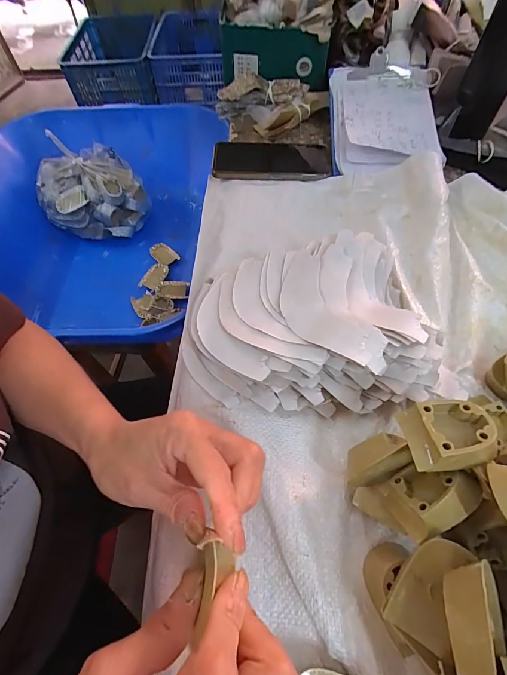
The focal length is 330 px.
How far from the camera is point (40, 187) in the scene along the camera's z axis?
0.69 m

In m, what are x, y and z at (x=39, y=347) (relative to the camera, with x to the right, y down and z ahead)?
(-0.185, 0.009, 0.290)

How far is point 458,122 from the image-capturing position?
1.635ft

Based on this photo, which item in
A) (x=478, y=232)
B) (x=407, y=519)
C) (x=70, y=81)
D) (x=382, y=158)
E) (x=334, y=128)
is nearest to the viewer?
(x=407, y=519)

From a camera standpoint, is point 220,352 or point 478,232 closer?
point 220,352

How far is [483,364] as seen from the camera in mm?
312

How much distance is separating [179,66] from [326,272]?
1.77m

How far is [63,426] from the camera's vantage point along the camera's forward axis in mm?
252

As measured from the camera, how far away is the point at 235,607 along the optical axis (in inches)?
5.82

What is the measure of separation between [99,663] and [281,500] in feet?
0.44

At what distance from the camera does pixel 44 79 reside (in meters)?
2.01

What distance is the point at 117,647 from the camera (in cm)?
15.2

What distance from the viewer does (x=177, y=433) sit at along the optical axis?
20.0cm

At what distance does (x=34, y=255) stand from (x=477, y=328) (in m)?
0.82

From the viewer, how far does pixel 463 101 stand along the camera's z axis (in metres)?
0.48

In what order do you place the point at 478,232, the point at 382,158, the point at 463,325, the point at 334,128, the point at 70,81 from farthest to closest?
1. the point at 70,81
2. the point at 334,128
3. the point at 382,158
4. the point at 478,232
5. the point at 463,325

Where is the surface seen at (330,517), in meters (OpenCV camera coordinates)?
(0.058, 0.135, 0.250)

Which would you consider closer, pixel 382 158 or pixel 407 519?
pixel 407 519

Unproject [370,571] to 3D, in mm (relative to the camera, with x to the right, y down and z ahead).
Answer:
(81, 161, 230)

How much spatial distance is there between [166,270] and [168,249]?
0.06m

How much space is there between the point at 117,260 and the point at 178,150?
310 millimetres

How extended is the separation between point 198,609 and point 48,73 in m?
2.74

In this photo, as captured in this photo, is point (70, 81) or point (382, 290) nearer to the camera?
point (382, 290)
